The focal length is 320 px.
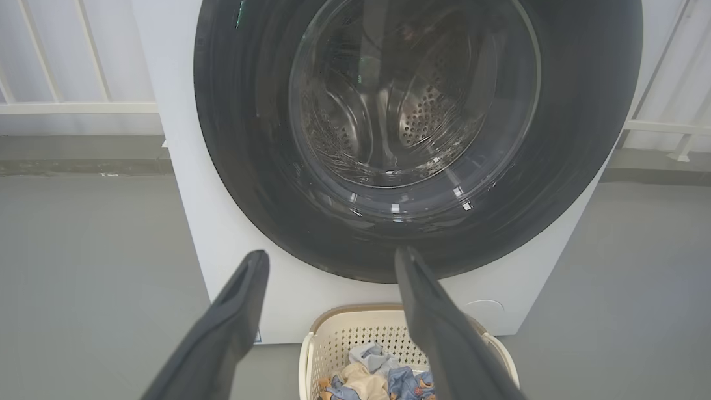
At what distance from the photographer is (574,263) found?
34.52 inches

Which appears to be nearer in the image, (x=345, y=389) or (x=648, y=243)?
(x=345, y=389)

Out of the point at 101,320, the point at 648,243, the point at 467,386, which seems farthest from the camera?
the point at 648,243

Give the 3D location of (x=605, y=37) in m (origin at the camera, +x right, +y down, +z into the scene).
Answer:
(0.251, -0.164, 0.323)

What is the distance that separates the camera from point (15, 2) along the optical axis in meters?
0.78

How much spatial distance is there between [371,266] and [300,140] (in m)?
0.20

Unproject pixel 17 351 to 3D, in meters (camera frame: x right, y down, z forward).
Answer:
(-0.631, 0.284, 0.539)

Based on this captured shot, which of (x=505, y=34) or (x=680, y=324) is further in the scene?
(x=680, y=324)

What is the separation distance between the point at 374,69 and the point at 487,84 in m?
0.14

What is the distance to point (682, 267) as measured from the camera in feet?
2.91

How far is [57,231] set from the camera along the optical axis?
0.82 m

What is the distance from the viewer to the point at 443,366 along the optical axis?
0.242 ft

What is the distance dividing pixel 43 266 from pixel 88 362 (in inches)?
13.62

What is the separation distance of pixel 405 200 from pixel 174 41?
0.35m

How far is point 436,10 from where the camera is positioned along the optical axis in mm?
348

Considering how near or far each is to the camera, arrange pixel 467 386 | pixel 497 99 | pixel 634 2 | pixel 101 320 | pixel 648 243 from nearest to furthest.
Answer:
pixel 467 386 < pixel 634 2 < pixel 497 99 < pixel 101 320 < pixel 648 243

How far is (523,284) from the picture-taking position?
56.8 cm

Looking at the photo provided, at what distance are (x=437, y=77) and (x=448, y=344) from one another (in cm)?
38.4

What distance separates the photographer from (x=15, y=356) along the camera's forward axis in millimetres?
531

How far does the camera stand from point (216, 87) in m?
0.32

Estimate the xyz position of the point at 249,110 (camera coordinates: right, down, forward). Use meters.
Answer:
(-0.117, -0.099, 0.348)

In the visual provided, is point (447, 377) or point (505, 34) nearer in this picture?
point (447, 377)

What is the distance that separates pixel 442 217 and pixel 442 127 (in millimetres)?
124
